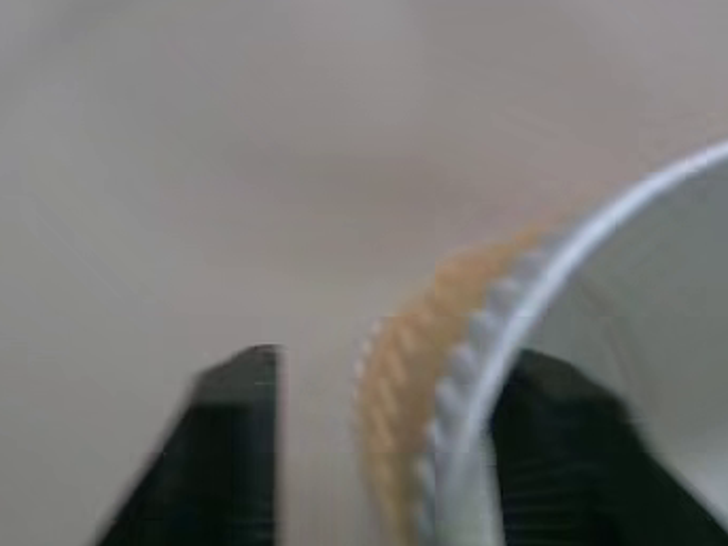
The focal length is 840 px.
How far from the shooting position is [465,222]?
161 millimetres

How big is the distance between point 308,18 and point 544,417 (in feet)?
0.333

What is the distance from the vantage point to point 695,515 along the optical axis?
0.233 ft

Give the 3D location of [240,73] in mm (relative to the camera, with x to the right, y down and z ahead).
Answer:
(-23, -37, 152)

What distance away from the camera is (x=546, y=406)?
0.079 meters

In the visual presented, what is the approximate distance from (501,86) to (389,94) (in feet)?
0.073

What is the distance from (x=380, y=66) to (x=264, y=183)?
31mm

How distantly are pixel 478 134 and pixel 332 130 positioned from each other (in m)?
0.028

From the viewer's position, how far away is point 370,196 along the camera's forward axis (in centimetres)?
15.6

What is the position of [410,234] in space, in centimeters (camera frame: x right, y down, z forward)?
(0.8, -0.7, 15.8)

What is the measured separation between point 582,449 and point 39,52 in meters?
0.117

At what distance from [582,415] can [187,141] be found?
0.095 meters

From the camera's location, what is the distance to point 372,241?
0.512ft

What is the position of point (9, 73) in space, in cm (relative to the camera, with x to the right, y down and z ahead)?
(-6.3, -3.5, 14.3)

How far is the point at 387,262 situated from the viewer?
157mm

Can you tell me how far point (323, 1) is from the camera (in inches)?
6.15

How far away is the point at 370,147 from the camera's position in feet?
0.515

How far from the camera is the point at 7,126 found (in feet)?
0.466
